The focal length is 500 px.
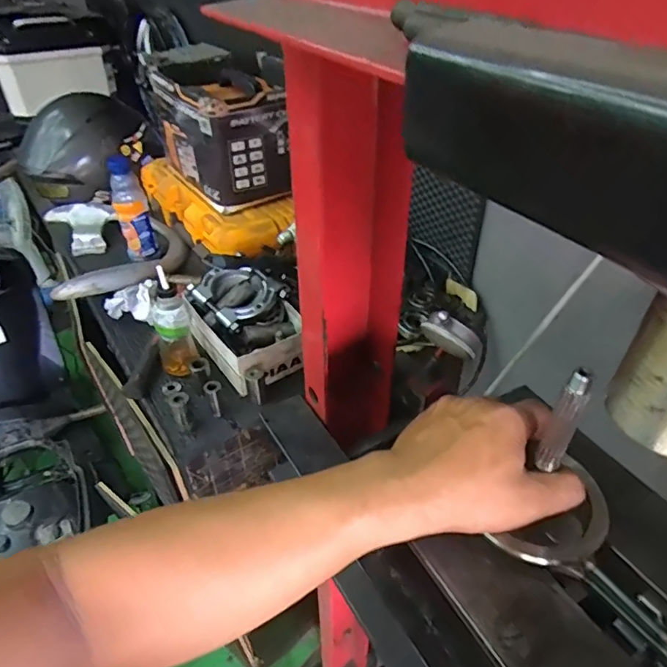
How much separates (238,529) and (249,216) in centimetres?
80.0

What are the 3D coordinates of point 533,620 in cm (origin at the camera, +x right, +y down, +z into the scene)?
(12.5, 17.9, 31.2)

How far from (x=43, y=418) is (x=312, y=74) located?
1676mm

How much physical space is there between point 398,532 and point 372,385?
12.04 inches

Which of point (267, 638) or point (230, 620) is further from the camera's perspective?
point (267, 638)

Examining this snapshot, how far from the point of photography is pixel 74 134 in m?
1.094

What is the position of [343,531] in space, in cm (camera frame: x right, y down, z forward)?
(0.6, 12.2, 30.9)

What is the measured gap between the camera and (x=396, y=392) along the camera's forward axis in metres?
0.578

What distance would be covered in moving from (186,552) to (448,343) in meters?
0.258

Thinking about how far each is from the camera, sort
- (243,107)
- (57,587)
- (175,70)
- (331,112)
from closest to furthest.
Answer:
1. (57,587)
2. (331,112)
3. (243,107)
4. (175,70)

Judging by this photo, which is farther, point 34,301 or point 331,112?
point 34,301

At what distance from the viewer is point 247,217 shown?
1013 millimetres

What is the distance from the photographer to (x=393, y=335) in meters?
0.537

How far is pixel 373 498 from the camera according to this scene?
1.028 feet

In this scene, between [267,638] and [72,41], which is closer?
[267,638]

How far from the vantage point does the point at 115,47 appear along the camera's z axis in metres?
1.647

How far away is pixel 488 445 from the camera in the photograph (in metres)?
0.332

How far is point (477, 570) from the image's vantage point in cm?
33.6

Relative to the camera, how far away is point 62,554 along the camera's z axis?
0.291 m

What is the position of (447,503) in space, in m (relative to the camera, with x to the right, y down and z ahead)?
(0.072, 0.107, 0.316)

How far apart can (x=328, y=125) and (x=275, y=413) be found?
0.319 m

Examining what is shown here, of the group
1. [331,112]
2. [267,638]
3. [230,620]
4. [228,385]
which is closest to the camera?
[230,620]

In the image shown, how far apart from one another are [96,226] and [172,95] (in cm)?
37.4
